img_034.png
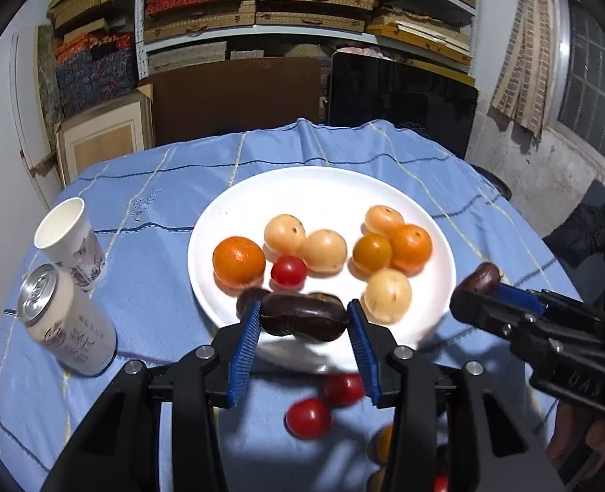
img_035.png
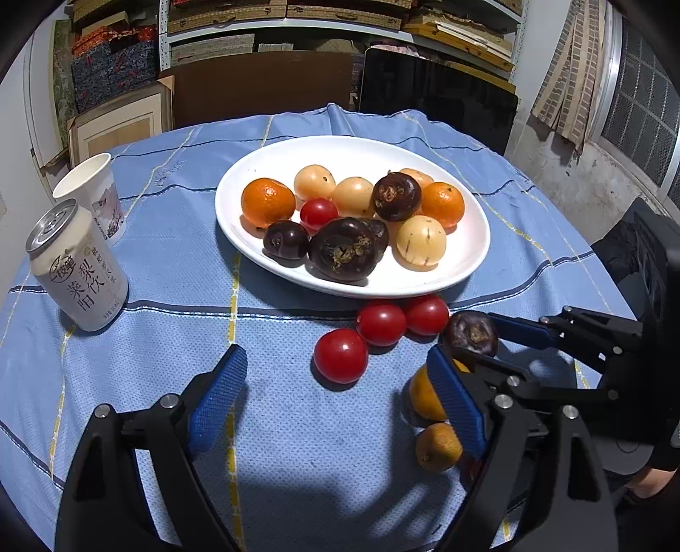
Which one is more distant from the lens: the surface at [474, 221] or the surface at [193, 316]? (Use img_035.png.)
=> It's the surface at [474, 221].
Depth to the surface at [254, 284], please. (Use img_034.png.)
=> The depth is 19.9 centimeters.
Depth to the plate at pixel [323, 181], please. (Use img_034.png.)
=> Roughly 31.3 centimeters from the viewpoint.
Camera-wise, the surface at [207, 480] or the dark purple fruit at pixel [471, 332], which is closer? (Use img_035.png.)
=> That would be the surface at [207, 480].
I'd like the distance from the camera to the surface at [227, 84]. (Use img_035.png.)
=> It's about 83.2 centimeters away.
